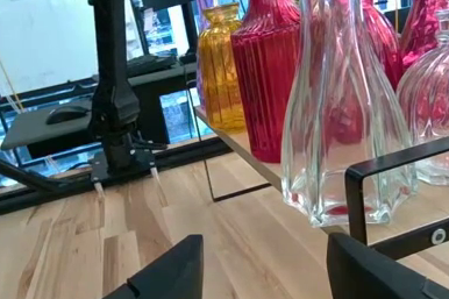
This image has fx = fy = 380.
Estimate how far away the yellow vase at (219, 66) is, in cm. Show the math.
True span ≈ 11.2 cm
Opposite edges: (217, 6), (223, 131)
Span in pixels = sqrt((223 - 217)^2 + (131 - 6)^2) = 125 px
Depth = focal length * true span / span in pixels = 380 * 11.2 / 125 = 34.0 cm
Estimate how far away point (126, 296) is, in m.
0.068
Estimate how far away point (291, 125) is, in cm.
18.5
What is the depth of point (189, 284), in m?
0.082
